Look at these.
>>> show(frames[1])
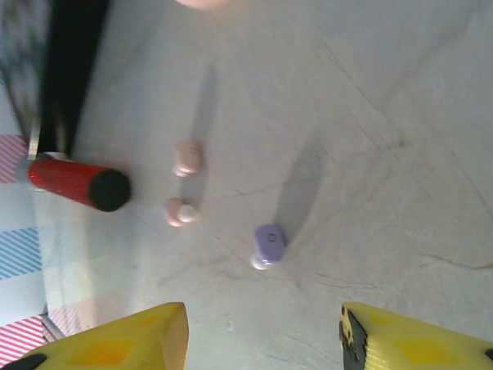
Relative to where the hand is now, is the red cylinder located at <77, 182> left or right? left
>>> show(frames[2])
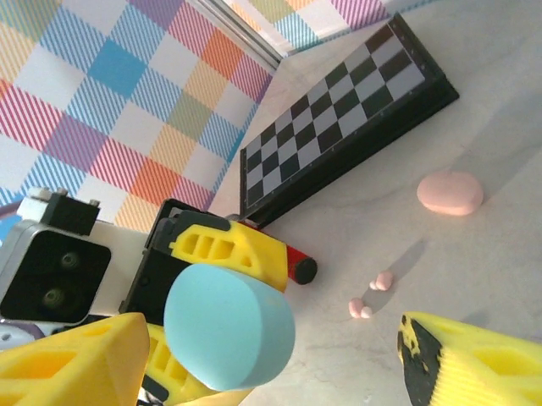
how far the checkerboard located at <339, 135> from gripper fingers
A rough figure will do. about 407 mm
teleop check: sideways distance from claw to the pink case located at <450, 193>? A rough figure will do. 177 mm right
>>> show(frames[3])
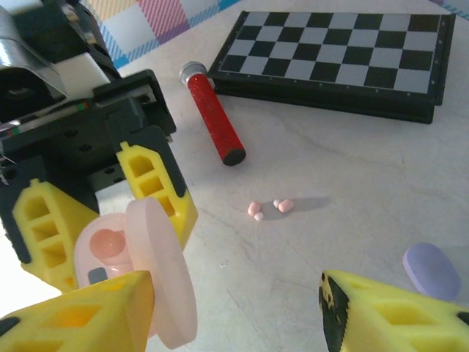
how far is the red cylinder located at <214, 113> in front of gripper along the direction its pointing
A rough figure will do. about 399 mm
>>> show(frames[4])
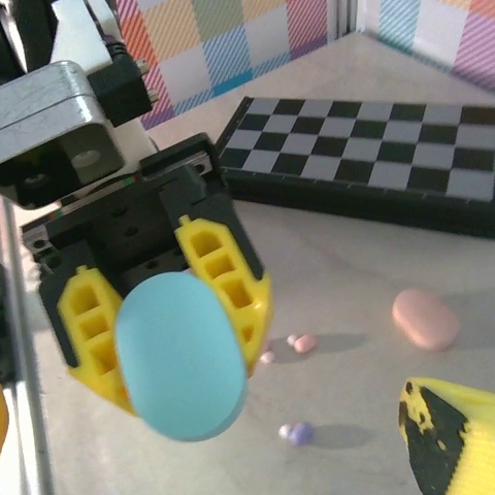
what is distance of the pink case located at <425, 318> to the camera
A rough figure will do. about 370 mm
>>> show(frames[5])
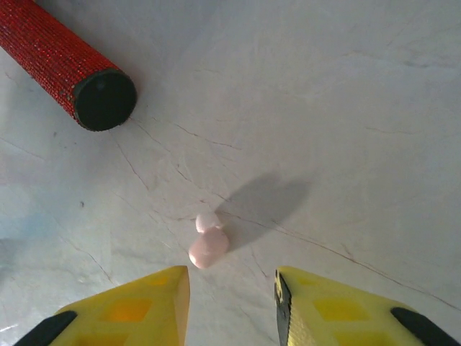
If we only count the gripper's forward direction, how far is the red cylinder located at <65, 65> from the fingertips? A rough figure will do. about 93 mm
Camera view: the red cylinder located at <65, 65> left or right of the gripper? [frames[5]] left
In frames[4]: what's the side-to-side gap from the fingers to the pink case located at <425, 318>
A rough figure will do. 209 mm right
